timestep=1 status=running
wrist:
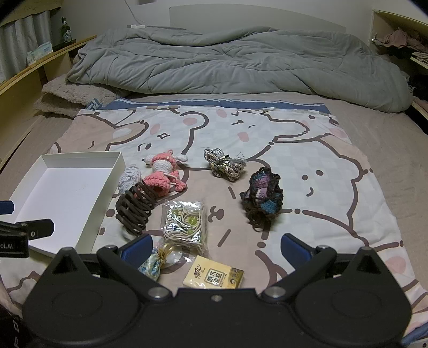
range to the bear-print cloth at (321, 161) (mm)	447
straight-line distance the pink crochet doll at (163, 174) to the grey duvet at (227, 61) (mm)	643
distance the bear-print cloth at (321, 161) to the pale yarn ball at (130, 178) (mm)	437
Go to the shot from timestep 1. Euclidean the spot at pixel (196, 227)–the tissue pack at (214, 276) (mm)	83
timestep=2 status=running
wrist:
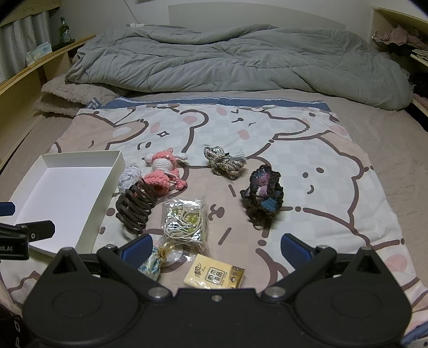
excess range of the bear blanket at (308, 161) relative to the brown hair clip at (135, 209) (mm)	125
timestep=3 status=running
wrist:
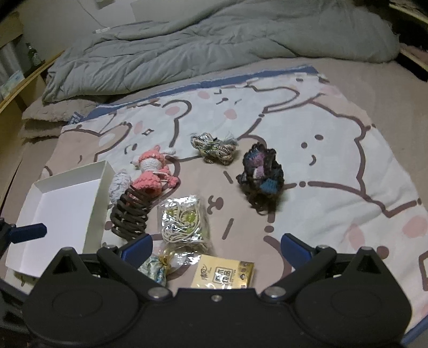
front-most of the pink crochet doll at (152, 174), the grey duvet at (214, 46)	pink crochet doll
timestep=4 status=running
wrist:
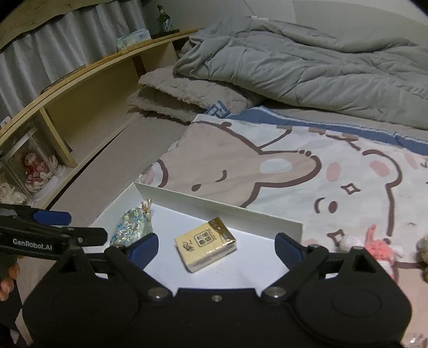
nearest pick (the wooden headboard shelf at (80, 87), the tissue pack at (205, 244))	tissue pack
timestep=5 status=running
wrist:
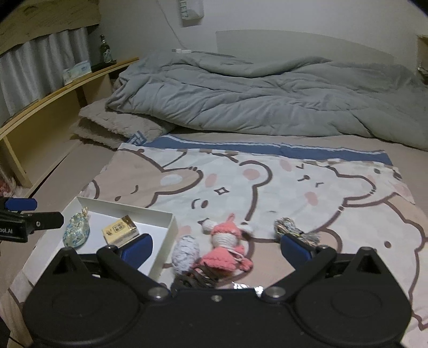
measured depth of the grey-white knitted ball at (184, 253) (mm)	312
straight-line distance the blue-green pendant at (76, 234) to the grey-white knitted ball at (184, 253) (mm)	285
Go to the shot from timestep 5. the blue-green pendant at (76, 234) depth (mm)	373
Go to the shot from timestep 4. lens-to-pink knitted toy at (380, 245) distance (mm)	171
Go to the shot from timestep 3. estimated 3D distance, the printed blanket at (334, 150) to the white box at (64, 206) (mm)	631
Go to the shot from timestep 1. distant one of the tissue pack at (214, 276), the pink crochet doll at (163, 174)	pink crochet doll
